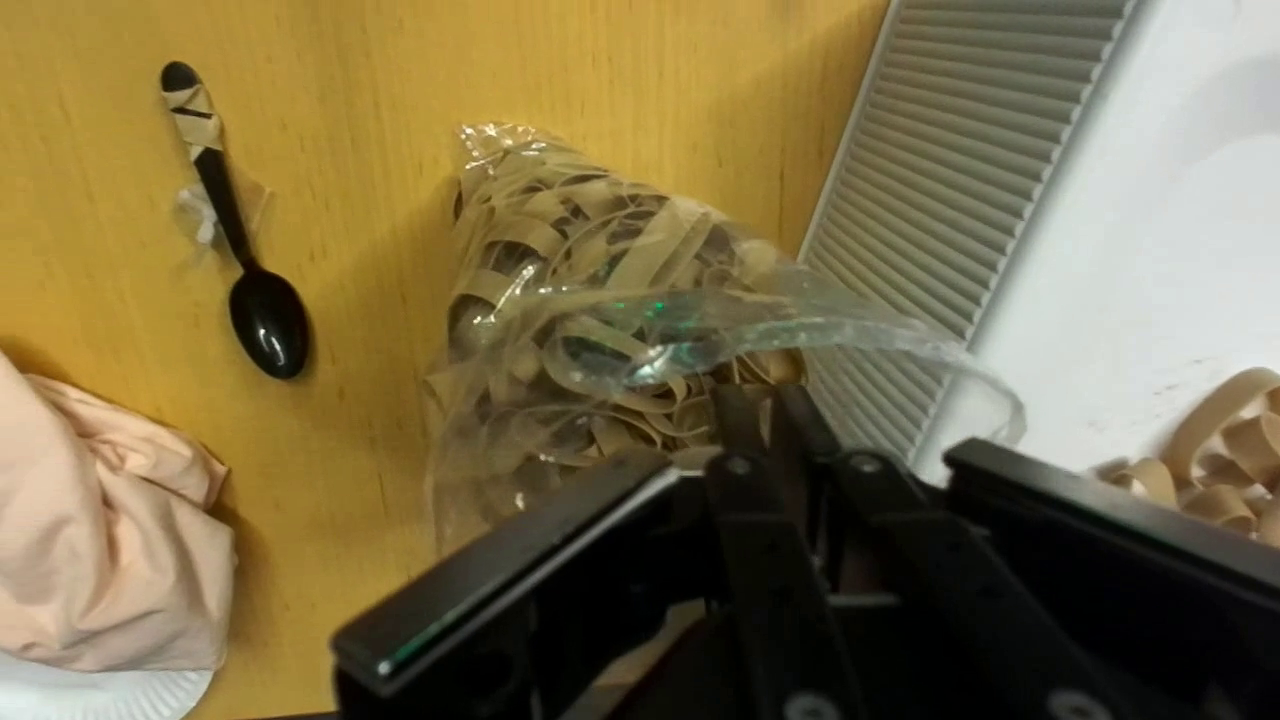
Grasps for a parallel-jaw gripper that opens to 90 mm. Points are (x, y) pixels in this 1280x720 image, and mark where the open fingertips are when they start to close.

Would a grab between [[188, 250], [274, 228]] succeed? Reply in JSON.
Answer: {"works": true}

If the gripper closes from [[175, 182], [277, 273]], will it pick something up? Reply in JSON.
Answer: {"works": false, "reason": "finger_hits_object"}

